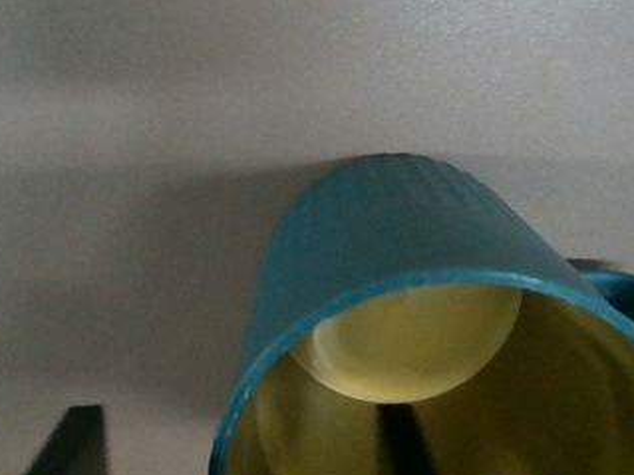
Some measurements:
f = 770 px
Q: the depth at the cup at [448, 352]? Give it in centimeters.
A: Approximately 22.0 centimeters.
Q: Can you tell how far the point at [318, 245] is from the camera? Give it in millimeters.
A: It's about 155 millimeters away.
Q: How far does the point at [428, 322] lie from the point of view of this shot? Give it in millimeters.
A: Roughly 217 millimeters from the viewpoint.
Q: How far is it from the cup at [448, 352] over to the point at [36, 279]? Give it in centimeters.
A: Estimated: 11.7 centimeters.
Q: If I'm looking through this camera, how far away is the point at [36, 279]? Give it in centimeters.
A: Somewhere near 21.5 centimeters.
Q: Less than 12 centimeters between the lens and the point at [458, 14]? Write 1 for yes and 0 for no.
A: 0
